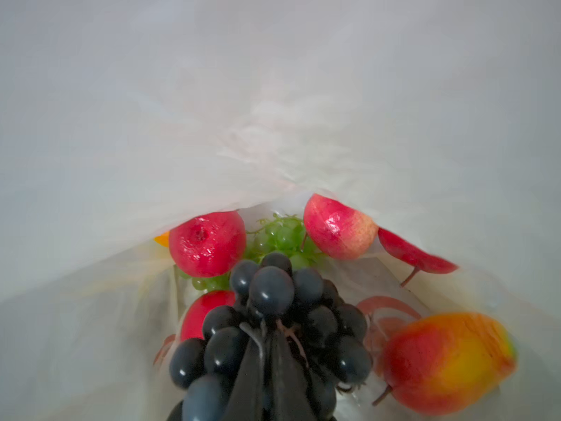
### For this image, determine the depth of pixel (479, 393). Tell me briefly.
Around 142 mm.

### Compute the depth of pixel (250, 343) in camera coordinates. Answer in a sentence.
I'd say 85 mm.

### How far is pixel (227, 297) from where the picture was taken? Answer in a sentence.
It's roughly 178 mm from the lens.

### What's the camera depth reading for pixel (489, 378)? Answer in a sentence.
That's 141 mm.

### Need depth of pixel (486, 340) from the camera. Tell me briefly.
Somewhere near 147 mm.

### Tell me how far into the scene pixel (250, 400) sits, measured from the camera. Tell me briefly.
62 mm.

